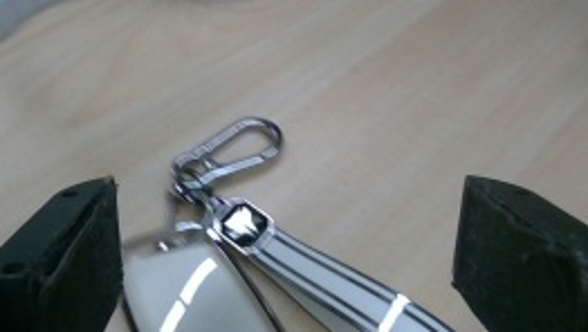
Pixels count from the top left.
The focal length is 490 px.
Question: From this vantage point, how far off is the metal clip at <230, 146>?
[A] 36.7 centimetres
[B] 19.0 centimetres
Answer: [B]

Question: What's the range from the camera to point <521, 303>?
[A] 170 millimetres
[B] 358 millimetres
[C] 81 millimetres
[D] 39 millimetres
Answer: [C]

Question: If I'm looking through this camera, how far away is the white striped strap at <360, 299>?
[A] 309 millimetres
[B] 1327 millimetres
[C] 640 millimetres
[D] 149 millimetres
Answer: [D]

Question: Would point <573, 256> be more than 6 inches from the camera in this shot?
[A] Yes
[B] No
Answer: [B]

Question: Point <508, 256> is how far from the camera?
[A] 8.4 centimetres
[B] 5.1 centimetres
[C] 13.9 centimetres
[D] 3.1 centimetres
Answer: [A]

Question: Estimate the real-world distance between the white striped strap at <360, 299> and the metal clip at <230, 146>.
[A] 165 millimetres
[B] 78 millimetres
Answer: [B]

